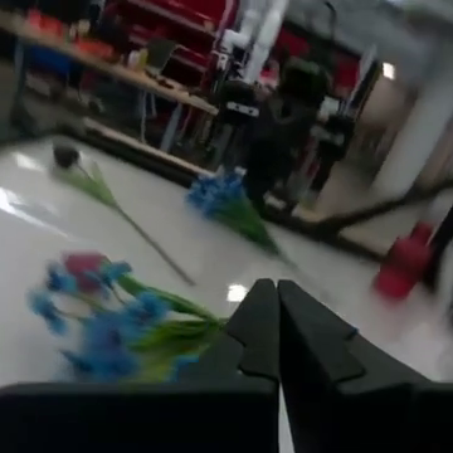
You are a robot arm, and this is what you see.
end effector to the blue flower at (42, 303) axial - 15 centimeters
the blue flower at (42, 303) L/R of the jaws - left
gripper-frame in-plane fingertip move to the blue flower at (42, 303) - left 15 centimeters; down 9 centimeters
